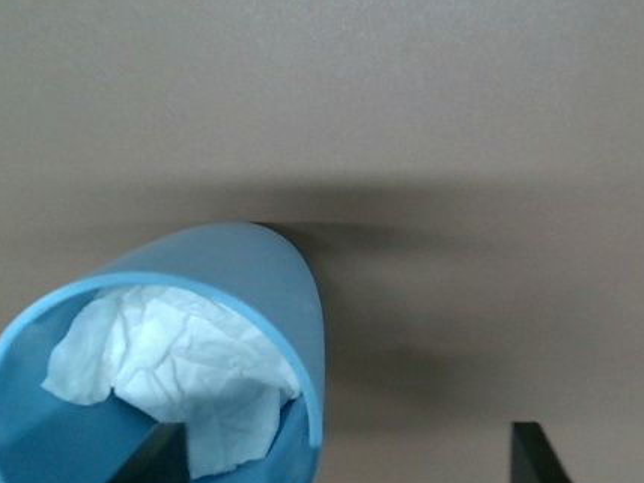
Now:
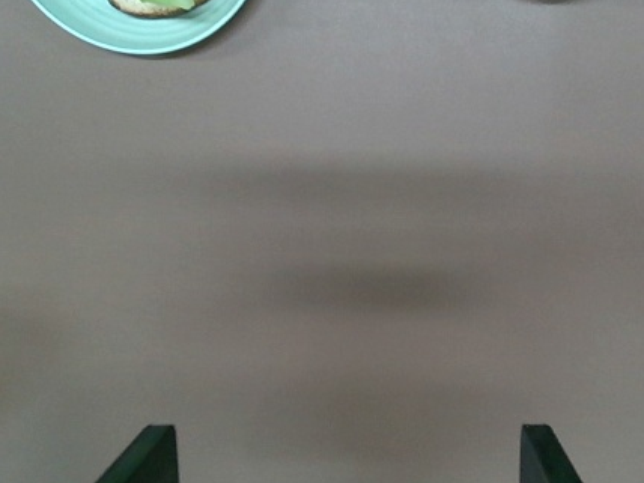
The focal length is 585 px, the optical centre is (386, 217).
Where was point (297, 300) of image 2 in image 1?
hidden
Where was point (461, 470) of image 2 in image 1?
out of view
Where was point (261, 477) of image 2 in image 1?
out of view
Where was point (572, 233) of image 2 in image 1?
out of view
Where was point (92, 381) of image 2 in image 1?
out of view
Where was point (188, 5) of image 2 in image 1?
out of view
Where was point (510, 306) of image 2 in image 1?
[523, 375]
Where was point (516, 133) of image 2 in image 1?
out of view
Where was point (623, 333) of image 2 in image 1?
out of view
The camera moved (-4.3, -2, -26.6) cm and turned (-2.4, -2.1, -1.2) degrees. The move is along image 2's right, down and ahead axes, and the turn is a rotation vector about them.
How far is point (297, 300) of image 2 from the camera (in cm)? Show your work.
In image 1: hidden, so can't triangulate
Depth by eye ≈ 51.1 cm
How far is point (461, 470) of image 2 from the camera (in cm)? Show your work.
In image 1: out of view, so can't triangulate
Depth by eye ≈ 55.5 cm
